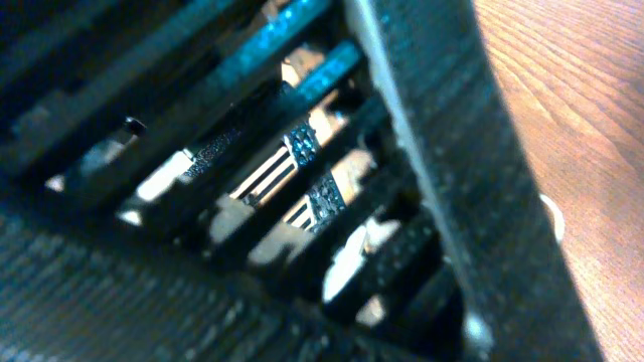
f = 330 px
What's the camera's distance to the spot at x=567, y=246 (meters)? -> 0.302 meters
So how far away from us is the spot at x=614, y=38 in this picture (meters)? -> 0.347 meters
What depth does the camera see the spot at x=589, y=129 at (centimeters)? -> 32.8 centimeters
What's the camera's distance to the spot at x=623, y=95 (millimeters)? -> 322 millimeters
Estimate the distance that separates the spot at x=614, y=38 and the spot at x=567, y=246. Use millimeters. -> 234 millimeters
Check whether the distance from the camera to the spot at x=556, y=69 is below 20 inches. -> yes
